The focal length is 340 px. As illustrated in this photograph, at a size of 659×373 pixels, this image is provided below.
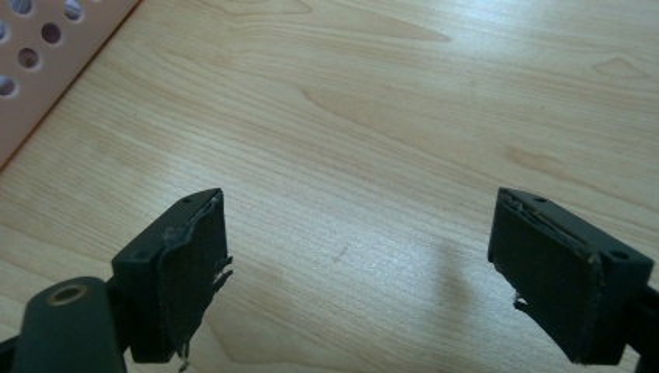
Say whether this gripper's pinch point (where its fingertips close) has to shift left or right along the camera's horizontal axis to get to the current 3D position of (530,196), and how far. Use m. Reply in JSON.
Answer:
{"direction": "right", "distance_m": 0.043}

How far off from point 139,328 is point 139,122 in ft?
0.389

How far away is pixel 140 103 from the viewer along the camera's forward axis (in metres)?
0.159

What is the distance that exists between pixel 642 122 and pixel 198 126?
18.9cm

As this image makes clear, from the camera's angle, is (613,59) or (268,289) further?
(613,59)

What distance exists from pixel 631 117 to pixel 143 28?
0.769 feet

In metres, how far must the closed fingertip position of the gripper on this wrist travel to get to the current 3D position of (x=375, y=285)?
0.030

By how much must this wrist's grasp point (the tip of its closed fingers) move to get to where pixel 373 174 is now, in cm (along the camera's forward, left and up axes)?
(2.5, -1.0, 1.3)

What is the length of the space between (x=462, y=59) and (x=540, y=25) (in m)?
0.044

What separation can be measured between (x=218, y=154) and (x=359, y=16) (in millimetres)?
100

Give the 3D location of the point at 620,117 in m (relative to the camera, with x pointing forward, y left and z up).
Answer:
(0.140, -0.122, 0.029)

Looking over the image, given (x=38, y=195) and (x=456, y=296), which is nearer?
(x=456, y=296)

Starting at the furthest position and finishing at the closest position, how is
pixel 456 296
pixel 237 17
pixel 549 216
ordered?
pixel 237 17
pixel 456 296
pixel 549 216

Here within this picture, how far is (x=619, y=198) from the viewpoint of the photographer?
127 millimetres

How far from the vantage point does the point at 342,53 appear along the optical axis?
0.163 metres

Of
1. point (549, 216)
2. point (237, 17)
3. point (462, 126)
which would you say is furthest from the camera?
point (237, 17)

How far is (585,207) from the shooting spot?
0.127 meters

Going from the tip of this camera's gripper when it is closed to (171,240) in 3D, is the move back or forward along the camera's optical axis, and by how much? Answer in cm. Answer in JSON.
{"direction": "back", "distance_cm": 4.3}

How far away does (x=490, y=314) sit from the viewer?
4.53 inches

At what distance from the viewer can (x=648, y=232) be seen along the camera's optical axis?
12.2 cm

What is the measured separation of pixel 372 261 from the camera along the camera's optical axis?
0.125 metres

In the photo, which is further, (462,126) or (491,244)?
(462,126)

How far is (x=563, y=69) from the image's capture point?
0.495 feet

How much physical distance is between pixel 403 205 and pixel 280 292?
57 mm

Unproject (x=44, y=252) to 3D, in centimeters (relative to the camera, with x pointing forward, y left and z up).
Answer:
(13.4, 11.4, -2.6)

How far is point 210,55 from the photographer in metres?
0.168

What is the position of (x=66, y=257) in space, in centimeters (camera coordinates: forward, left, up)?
(13.3, 10.4, -2.8)
